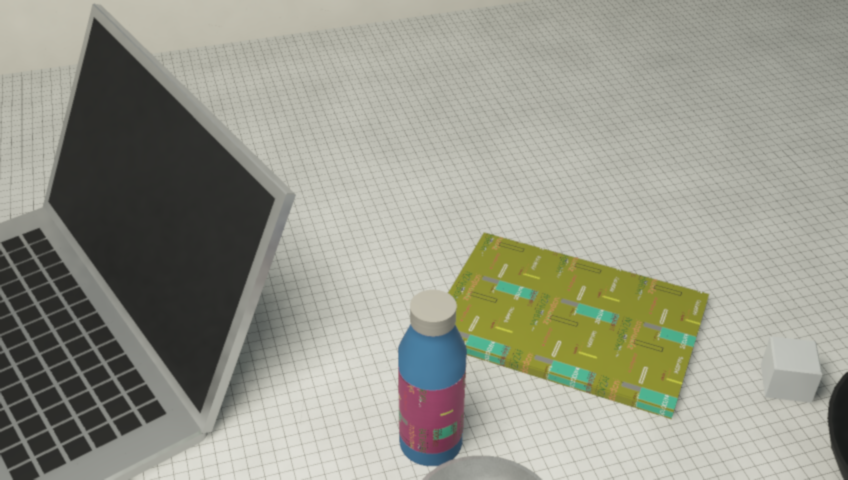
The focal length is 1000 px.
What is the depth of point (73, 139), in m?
0.87
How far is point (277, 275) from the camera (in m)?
0.87
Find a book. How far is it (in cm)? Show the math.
Location: (578, 322)
Opposite edges: (453, 284), (690, 356)
Size in the image = sqrt((690 - 453)^2 + (356 - 284)^2) = 248 px
Real size ≈ 20.1 cm
Distance = focal length * real size / size in the image = 1000 * 20.1 / 248 = 81.0 cm
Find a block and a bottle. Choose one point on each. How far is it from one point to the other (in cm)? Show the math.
Block: pixel (791, 369), depth ≈ 74.4 cm
Bottle: pixel (431, 381), depth ≈ 65.7 cm
Gap across the image ≈ 26.8 cm
Depth gap = 74.4 - 65.7 = 8.7 cm
Total distance = sqrt(gap across the image^2 + depth gap^2) = sqrt(26.8^2 + 8.7^2) = 28.2 cm
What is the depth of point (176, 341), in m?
0.75
